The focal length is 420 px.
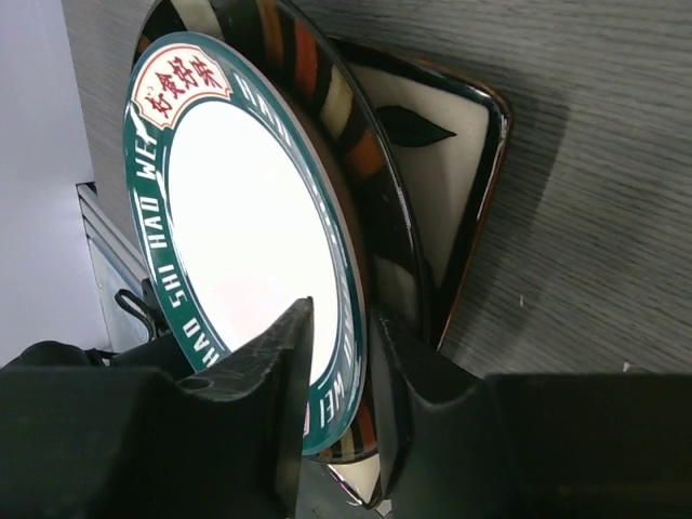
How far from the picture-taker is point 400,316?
0.453 feet

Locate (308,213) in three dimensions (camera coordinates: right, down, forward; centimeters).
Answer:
(-1.6, -1.8, 17.3)

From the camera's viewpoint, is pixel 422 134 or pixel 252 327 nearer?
pixel 422 134

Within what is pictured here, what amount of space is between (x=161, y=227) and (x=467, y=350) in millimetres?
198

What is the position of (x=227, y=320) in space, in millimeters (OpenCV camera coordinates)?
(-73, 37, 256)

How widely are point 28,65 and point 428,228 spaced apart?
1.668ft

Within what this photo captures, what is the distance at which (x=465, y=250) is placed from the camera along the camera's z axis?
13.0 cm

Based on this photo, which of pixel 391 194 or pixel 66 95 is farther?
pixel 66 95

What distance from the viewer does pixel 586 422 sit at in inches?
1.26

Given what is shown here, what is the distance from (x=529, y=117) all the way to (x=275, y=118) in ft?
0.26

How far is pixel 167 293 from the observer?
0.27 metres

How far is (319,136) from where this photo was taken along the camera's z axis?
13.6 cm

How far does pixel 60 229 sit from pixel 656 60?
2.079 feet

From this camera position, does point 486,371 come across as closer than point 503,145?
No

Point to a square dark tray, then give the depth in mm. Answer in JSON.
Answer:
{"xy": [454, 185], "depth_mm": 127}

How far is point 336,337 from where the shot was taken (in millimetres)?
174

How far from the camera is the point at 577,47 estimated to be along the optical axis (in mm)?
109

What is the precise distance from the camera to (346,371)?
15.7cm
